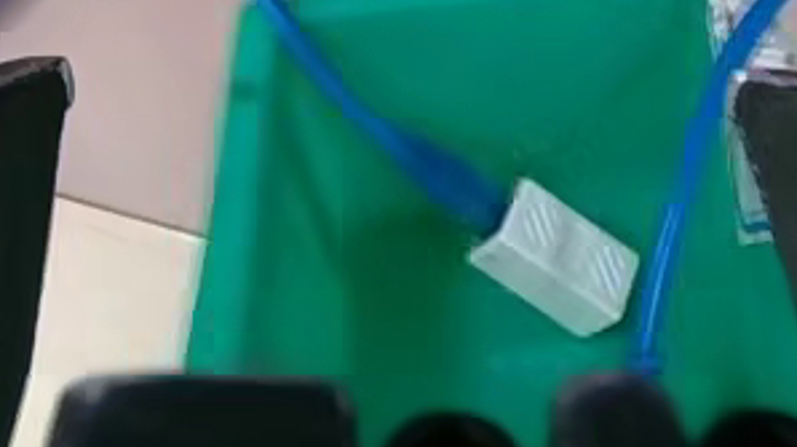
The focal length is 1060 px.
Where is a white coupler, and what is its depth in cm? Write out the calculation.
Position in the image: (554, 255)
Opposite edges: (502, 222), (625, 308)
Size in the image = √((625 - 502)² + (308 - 222)²) = 150 px
Real size ≈ 3.3 cm
Distance from the camera = focal length × real size / size in the image = 1060 × 3.3 / 150 = 23.3 cm
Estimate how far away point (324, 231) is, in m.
0.251
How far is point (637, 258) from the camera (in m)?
0.239
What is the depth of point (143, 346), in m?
0.272
